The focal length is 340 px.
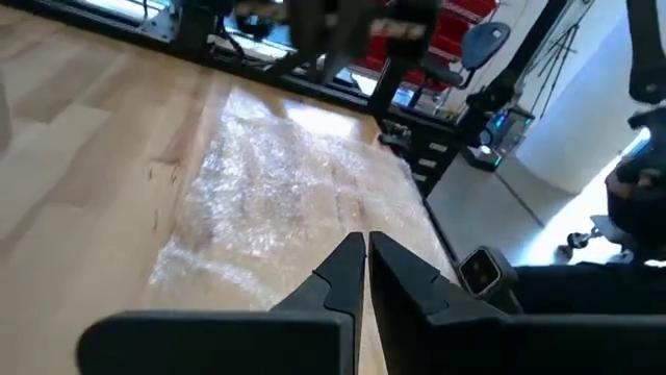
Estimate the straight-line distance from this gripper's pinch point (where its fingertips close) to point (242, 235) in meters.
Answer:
0.226

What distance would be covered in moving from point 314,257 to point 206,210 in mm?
112

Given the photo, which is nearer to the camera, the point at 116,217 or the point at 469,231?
the point at 116,217

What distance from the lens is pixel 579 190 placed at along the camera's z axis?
2480mm

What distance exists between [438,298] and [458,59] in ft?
7.598

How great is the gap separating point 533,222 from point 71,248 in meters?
2.173

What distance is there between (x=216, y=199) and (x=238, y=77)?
1.079 feet

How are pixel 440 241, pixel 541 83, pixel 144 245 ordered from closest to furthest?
pixel 144 245, pixel 440 241, pixel 541 83

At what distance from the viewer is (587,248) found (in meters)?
1.687

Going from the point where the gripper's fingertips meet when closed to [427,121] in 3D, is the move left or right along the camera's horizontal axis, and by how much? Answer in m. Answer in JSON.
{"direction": "right", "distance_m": 0.184}

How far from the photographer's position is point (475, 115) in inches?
28.01

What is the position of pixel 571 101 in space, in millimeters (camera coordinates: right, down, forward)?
(1670, -637, 2361)

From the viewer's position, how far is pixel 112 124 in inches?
14.48

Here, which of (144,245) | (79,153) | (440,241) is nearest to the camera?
(144,245)

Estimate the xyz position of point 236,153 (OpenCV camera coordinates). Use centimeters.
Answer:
(-12.1, -4.6, 41.1)

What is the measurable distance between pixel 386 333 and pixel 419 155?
0.675m

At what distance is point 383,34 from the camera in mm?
300

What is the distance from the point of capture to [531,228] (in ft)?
6.166

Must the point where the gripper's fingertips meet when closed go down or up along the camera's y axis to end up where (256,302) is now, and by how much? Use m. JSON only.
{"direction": "down", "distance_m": 0.068}

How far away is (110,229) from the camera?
268mm

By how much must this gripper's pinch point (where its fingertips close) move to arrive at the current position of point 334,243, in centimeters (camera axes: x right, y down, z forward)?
(-1.1, 3.4, 24.0)

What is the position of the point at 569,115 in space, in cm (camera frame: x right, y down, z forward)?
(166.2, -54.4, 237.1)

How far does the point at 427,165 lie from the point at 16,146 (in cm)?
65.7

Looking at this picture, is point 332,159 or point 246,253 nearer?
point 246,253

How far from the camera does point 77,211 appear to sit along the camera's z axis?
0.885 ft

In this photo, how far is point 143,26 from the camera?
54.1 centimetres

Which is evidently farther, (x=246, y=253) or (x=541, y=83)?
(x=541, y=83)
